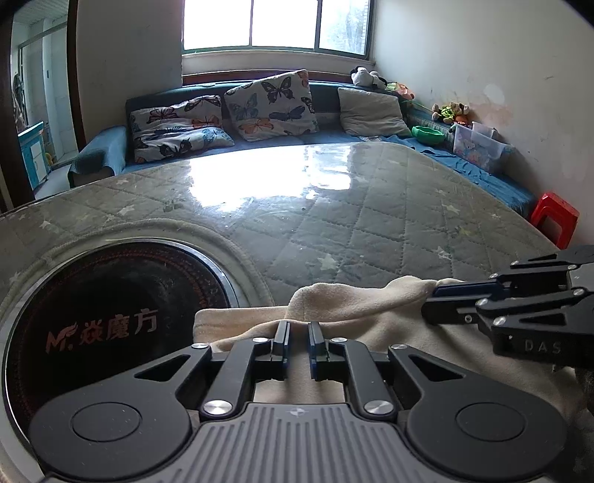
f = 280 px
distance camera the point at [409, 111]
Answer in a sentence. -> The camera is separated from the point at [409, 111] by 210.5 cm.
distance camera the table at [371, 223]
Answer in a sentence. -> The camera is separated from the table at [371, 223] by 30.5 cm.
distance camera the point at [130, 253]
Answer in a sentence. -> The camera is separated from the point at [130, 253] by 24.4 cm.
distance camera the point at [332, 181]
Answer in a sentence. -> The camera is separated from the point at [332, 181] by 38.4 cm.
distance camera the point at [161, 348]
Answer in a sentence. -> The camera is separated from the point at [161, 348] by 16.9 cm.
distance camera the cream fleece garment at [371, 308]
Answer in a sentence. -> The camera is separated from the cream fleece garment at [371, 308] by 18.3 cm.
